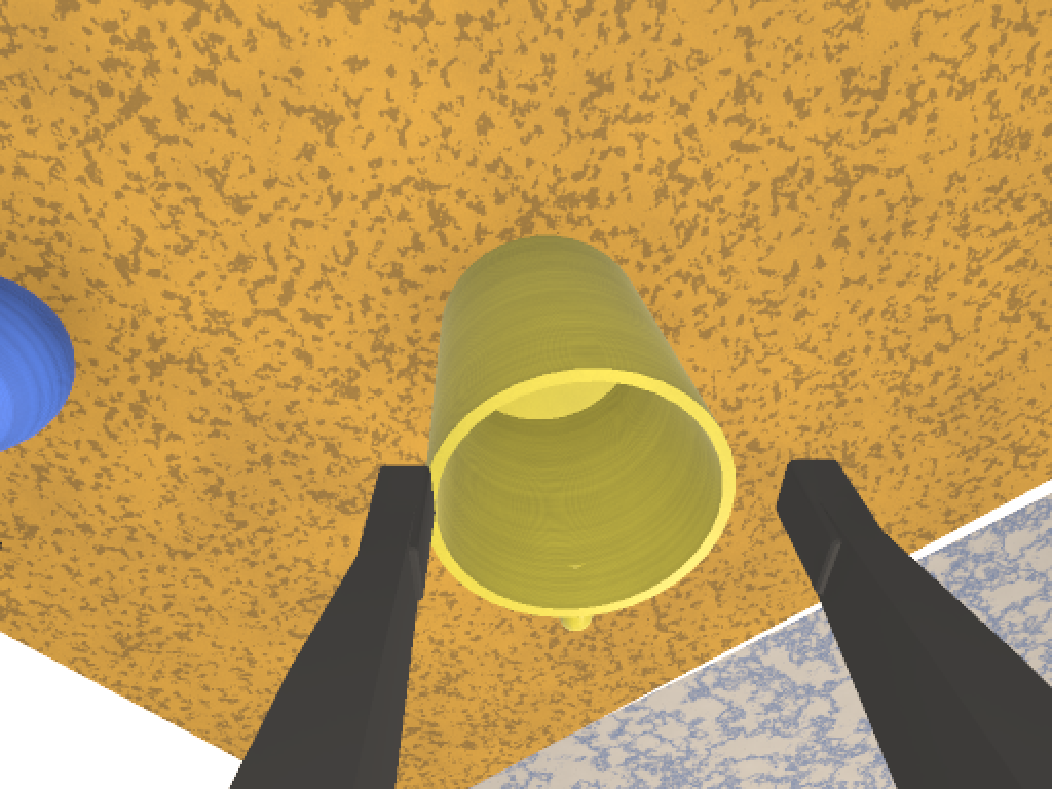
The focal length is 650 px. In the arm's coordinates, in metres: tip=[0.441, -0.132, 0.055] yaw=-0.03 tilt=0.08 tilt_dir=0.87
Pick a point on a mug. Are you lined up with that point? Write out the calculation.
Mug: pixel (574, 453)
Where the gripper would land: (553, 300)
Error right in the image ≈ 0.006 m
Error up in the image ≈ -0.047 m
Image right, in the arm's axes = (cos(yaw), sin(yaw)) = (cos(-0.03), sin(-0.03)) = (1.000, -0.030)
Image up, in the arm's axes = (-sin(yaw), cos(yaw)) = (0.030, 1.000)
Move = error right × image right + error up × image up = 0.006 × (1.000, -0.030) + (-0.047) × (0.030, 1.000) = (0.005, -0.047) m
Goal = tip + move = (0.441, -0.132) + (0.005, -0.047) = (0.446, -0.179) m
Length of the move = √(0.005² + (-0.047)²) = 0.047 m
Lined up (within 0.02 m)? 0.047 ≥ 0.02, so no
